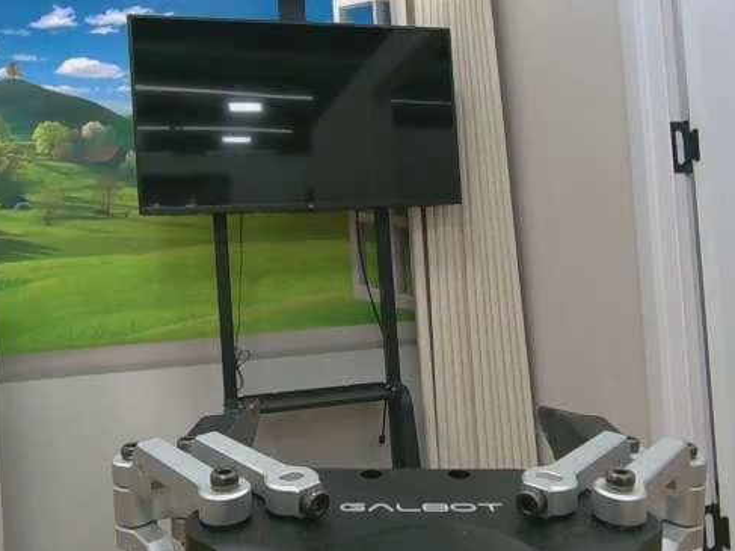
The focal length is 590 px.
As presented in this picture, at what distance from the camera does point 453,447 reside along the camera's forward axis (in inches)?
75.75

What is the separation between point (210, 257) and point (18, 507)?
96.2 cm

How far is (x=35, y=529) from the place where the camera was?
5.915ft

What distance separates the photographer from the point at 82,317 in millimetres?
1848

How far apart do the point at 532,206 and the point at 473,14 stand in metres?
0.69

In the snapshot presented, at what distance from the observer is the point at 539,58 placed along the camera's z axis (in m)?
1.84

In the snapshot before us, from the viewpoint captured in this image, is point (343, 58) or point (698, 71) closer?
point (698, 71)

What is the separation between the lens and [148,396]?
1881mm

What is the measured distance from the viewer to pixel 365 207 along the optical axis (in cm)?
180.3

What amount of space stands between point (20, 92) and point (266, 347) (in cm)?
110.6

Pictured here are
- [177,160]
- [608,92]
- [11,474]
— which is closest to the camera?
[608,92]

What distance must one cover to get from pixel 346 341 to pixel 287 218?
462mm

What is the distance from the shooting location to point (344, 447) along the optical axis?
2.00 metres

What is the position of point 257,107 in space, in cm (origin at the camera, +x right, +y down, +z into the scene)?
(-32.0, -48.7, 172.4)

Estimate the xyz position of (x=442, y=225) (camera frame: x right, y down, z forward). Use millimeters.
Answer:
(248, -164, 1952)

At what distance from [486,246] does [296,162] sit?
691mm

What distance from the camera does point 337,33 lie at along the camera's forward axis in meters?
1.77

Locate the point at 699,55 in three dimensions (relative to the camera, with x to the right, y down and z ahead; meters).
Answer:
(0.795, -0.528, 1.404)

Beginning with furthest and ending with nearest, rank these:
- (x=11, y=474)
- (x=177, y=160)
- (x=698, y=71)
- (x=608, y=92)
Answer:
(x=11, y=474) > (x=177, y=160) > (x=608, y=92) > (x=698, y=71)

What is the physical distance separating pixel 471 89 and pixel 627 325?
0.94m

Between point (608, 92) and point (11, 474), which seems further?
point (11, 474)

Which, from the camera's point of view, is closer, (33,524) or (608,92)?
(608,92)

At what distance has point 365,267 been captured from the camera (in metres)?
2.04
